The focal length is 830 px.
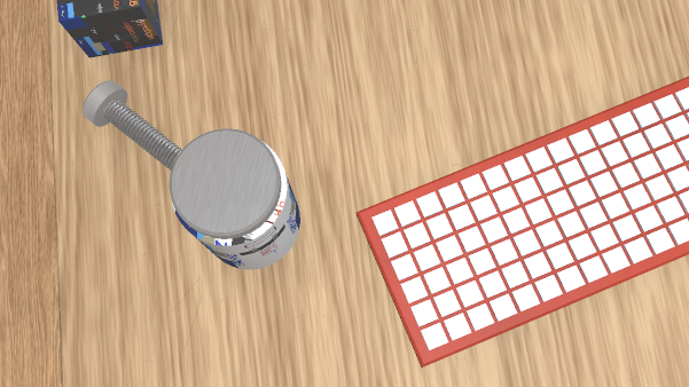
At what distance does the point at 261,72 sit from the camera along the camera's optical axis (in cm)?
70.3

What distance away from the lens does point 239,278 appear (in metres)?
0.66

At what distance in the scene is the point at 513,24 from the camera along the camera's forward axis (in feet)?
2.32

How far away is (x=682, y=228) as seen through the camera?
645 mm

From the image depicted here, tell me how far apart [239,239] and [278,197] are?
39 millimetres

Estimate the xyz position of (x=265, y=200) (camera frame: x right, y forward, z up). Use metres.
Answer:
(-0.051, 0.535, -0.005)

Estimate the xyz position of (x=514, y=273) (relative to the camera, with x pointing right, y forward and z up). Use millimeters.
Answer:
(130, 640, -61)

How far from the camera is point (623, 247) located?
0.65m

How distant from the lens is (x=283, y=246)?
24.86 inches

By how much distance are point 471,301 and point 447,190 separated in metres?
0.09

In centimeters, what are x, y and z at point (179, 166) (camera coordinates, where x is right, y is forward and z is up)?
(-10.8, 54.2, 1.8)

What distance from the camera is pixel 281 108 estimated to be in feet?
2.28

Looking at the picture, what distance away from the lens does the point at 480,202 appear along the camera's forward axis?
2.145ft

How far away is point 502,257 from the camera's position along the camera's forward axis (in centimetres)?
64.3
